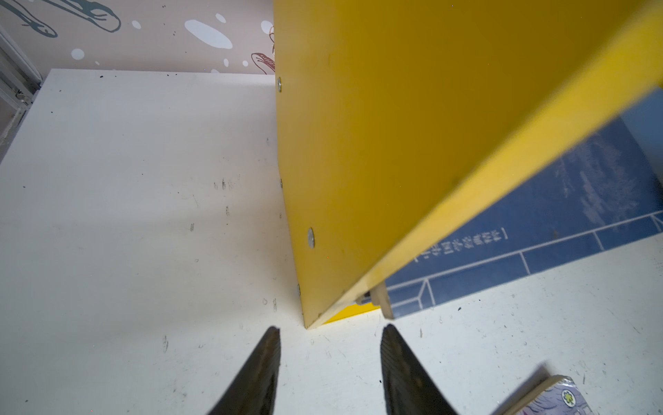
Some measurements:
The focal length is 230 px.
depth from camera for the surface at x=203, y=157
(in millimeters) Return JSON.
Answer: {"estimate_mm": 311}
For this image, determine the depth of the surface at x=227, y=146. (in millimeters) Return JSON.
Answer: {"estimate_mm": 326}
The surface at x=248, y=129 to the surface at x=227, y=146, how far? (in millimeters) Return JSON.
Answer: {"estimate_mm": 42}
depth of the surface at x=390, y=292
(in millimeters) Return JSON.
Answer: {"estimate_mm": 84}
